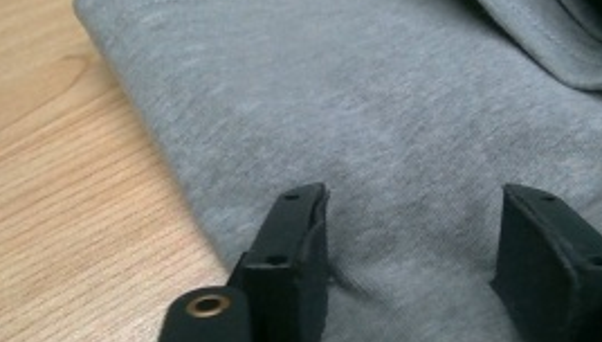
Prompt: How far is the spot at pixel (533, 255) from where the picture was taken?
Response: 0.074 metres.

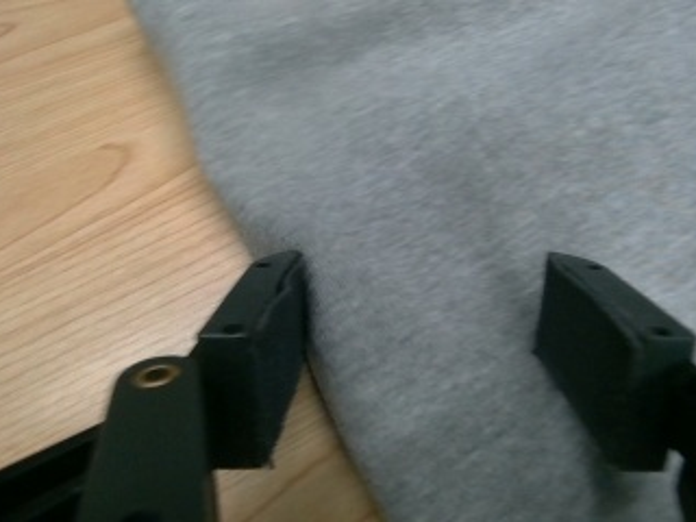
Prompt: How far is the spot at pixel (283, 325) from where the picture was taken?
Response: 0.081 metres.

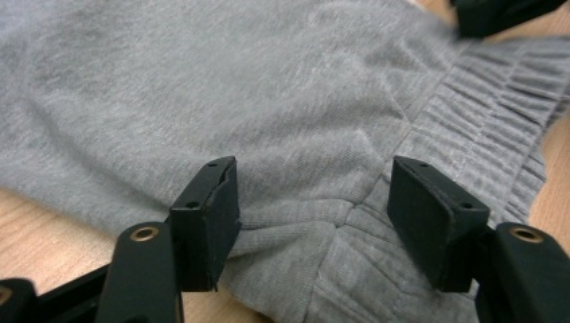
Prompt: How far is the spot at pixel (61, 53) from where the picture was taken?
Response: 0.136 metres.

